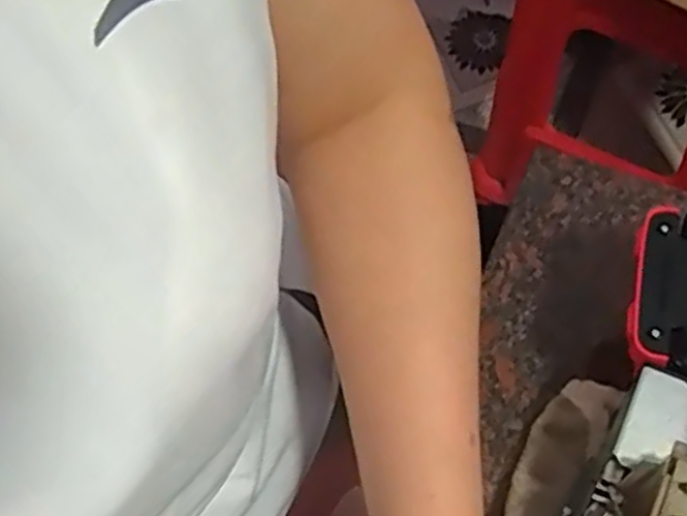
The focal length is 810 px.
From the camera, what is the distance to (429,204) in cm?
33.9

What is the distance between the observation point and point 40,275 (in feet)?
0.640

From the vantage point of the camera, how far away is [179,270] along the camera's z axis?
0.216 meters

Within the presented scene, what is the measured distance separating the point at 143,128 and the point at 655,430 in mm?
242

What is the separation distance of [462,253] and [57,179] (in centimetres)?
18.9

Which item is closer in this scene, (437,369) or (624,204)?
(437,369)

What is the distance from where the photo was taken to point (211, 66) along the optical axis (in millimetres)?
225

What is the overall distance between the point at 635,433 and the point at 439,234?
12.0 cm

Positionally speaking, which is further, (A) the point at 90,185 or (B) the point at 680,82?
(B) the point at 680,82

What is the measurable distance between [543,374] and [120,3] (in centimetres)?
30.9

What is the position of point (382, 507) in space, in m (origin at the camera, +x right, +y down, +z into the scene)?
(0.016, 0.102, 0.325)

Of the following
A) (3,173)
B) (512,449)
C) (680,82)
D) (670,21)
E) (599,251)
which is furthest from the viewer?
(680,82)

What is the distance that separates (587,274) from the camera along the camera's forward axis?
0.463 meters

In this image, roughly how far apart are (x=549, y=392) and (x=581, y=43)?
1102 mm

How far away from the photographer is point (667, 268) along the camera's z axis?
0.362 meters

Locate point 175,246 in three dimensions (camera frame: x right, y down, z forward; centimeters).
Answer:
(-4.2, -0.2, 21.4)

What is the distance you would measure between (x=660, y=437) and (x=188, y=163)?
9.00 inches

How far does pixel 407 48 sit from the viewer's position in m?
0.337

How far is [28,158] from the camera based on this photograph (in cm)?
18.9

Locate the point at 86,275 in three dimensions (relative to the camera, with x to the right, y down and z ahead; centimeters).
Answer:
(-6.0, 0.5, 20.0)

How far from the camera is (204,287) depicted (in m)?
0.224

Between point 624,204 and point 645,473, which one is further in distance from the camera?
point 624,204

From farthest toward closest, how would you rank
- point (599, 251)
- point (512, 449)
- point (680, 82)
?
point (680, 82), point (599, 251), point (512, 449)
